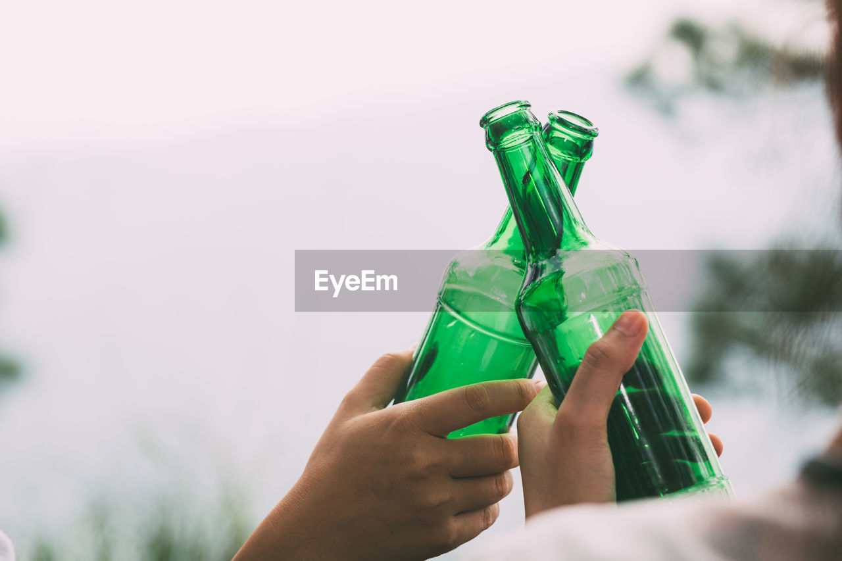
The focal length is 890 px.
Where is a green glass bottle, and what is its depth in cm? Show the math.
Position in the image: (588, 310)
Edge pixels: (490, 111), (682, 488)
Span in the image = sqrt((682 - 490)**2 + (488 - 111)**2) = 423 px
Real span ~ 22.5 cm
Depth = focal length * real span / span in the image = 890 * 22.5 / 423 = 47.3 cm
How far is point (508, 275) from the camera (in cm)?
54.3
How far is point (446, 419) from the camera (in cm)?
51.1
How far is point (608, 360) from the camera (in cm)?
42.9
